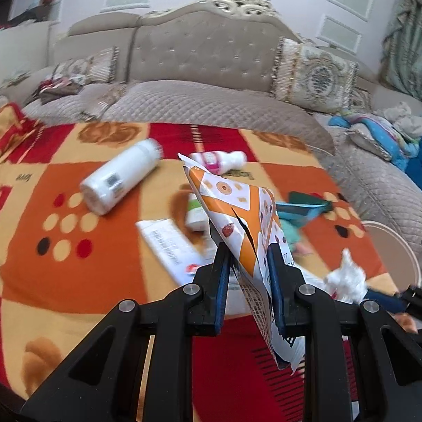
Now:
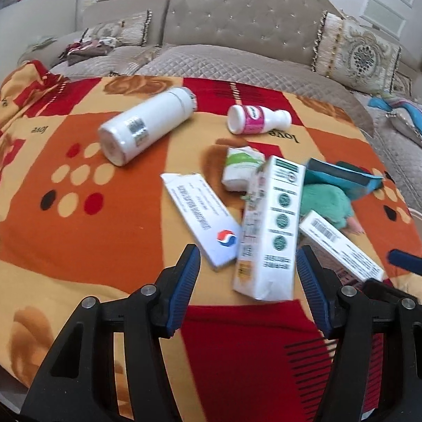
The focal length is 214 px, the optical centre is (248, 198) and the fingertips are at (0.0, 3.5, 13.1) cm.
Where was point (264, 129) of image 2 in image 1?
[222, 171]
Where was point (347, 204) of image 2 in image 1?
[292, 232]
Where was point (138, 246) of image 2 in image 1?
[126, 282]
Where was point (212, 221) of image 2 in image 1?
[181, 258]
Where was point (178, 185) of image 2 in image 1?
[153, 230]
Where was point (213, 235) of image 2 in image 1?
[183, 269]
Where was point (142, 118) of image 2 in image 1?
[117, 173]
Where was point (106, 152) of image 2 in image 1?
[89, 203]
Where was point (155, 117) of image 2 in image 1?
[127, 171]
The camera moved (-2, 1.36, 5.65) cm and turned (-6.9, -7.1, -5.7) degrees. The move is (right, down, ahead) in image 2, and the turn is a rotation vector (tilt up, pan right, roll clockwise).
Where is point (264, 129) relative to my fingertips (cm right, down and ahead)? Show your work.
In image 1: (222, 171)
Lens distortion: too large to triangulate
Estimated depth: about 34.8 cm
Right of the camera: about 2.9 cm
Down from the camera: about -11.7 cm
From the fingertips = (right, down, depth) - fingertips = (2.9, -11.7, 34.8) - (0.0, 3.5, 13.1) = (2.9, -15.2, 21.7) cm
Would closing now pinch that exact spot? no
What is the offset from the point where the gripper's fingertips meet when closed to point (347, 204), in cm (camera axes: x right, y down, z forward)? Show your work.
In image 1: (292, 232)
Lens distortion: too large to triangulate
Estimated depth: about 22.8 cm
Right of the camera: about 11.5 cm
Down from the camera: about 0.7 cm
From the fingertips = (right, down, depth) - fingertips = (11.5, 0.7, 22.8) - (0.0, 3.5, 13.1) = (11.5, -2.8, 9.7) cm
Would closing now pinch that exact spot? no
